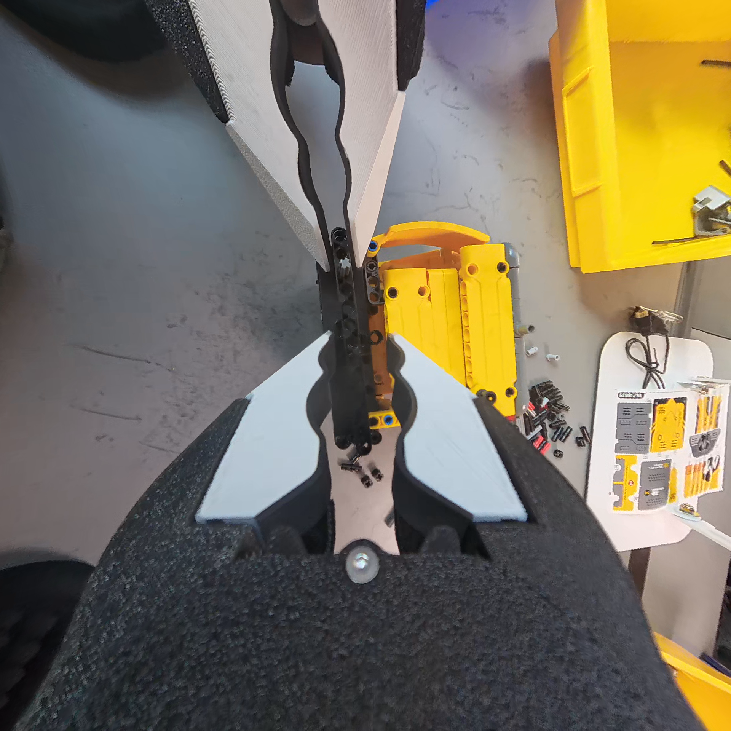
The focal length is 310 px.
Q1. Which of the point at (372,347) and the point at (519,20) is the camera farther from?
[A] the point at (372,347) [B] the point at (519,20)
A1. B

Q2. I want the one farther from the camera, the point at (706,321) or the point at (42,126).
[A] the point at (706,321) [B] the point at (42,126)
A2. A

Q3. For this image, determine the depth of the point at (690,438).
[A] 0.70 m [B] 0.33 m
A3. B

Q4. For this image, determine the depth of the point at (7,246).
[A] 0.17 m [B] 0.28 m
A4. A

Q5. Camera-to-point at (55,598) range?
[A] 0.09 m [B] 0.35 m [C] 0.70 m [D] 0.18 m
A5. D

